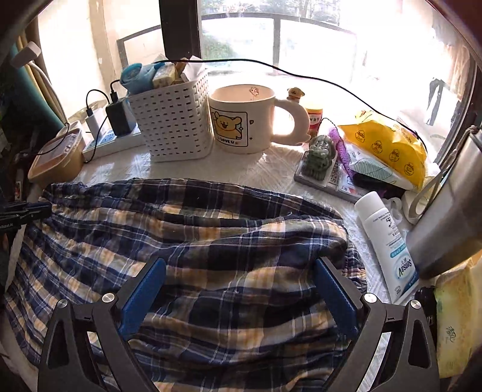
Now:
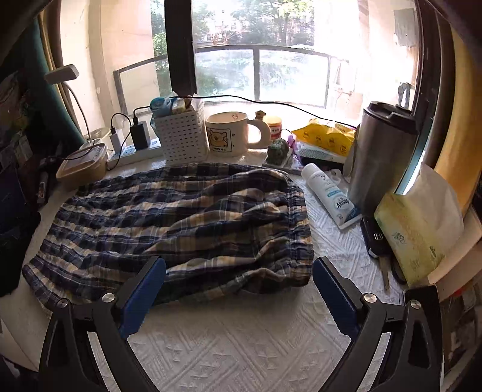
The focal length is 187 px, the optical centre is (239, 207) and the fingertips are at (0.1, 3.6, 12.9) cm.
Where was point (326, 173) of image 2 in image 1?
[385, 203]
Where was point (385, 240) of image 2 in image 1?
[435, 327]
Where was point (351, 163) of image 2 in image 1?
[425, 203]
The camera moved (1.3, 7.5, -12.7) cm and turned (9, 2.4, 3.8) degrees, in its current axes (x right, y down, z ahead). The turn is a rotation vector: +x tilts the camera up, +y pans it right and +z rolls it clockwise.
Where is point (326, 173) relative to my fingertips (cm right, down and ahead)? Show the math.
Match in image 1: (385, 203)
Lens distortion: noticeable, but triangulation still works here
With the camera's turn undone = (385, 203) rotated by (-9, -2.4, -3.8) degrees = (374, 223)
Parallax in y = 223 - 173 = 50 px
Pixels from centre = 223 - 207 = 16 px
Depth = (focal length × move down - pixels from centre × move ahead) / parallax = (187 × 7.5 - 16 × (-12.7)) / 50 = (1402.5 - (-203.2)) / 50 = 1605.7 / 50 = 32.1 cm
Right of the camera ≈ 16.5 cm
Down from the camera ≈ -6.4 cm
Offset = (right, down, depth) - fingertips = (16.5, -6.4, 32.1) - (0.1, 3.6, 12.9) = (16.4, -10.0, 19.2) cm
Between the fingers? no
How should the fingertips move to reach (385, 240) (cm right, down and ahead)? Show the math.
Match in image 1: (435, 327)
Lens distortion: too large to triangulate
Depth by eye ≈ 19.1 cm
Right of the camera ≈ 19.6 cm
Down from the camera ≈ 4.4 cm
Offset = (right, down, depth) - fingertips = (19.6, 4.4, 19.1) - (0.1, 3.6, 12.9) = (19.5, 0.8, 6.2) cm
Between the fingers? no
